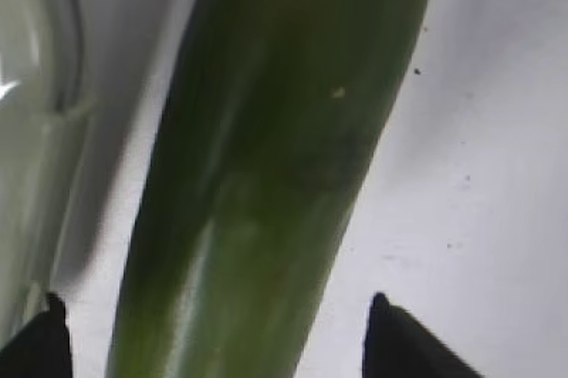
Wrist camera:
1. Tell me if the dark green cucumber at (307, 20) is further right than the fingers.
[A] No [B] Yes
[B] Yes
2. What forward advance puts the fingertips level with the dark green cucumber at (307, 20)?
15 millimetres
3. How should the TCP move vertically in its camera image, up or down, to point straight at the dark green cucumber at (307, 20)?
[A] up [B] down
[A] up
